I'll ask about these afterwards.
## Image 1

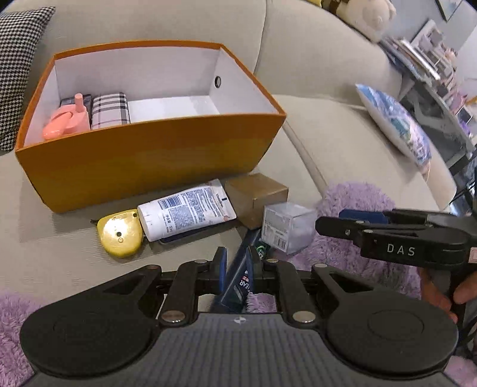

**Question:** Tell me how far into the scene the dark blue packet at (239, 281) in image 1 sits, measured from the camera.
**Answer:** Around 0.227 meters

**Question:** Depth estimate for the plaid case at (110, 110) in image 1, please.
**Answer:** Around 0.279 meters

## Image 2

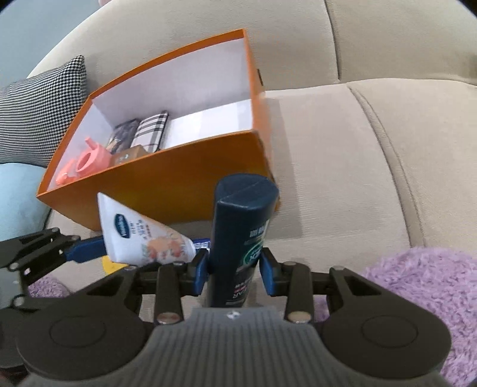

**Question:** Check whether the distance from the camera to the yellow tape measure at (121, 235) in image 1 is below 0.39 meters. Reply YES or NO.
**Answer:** YES

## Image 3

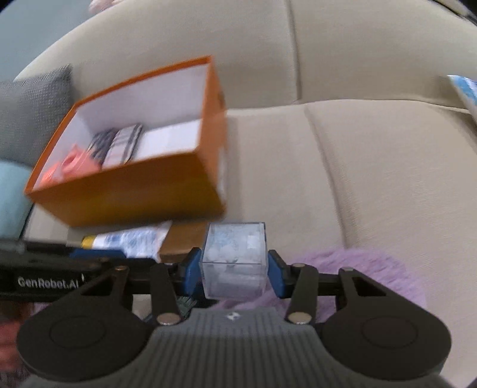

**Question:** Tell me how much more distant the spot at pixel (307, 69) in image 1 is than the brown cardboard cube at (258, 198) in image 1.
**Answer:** Around 0.295 meters

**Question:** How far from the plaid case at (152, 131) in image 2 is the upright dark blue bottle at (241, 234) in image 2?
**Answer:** Around 0.276 meters

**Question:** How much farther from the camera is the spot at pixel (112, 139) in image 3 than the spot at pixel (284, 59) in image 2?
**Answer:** 0.057 meters

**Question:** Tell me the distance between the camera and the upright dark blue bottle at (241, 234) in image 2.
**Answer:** Around 0.090 meters

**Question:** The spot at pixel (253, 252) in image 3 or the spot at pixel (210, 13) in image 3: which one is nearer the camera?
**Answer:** The spot at pixel (253, 252) in image 3

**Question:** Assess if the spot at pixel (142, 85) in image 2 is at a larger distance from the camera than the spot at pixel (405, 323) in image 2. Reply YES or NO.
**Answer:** YES

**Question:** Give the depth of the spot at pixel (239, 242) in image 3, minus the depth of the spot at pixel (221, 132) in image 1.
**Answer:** -0.097 meters

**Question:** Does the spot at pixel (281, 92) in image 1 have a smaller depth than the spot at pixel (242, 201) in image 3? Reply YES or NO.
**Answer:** NO

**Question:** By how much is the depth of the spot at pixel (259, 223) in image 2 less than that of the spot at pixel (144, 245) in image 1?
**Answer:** 0.144 meters

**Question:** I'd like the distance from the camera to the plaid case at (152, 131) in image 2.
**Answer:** Around 0.305 meters

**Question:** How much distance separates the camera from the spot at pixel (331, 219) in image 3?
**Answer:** Around 0.249 meters

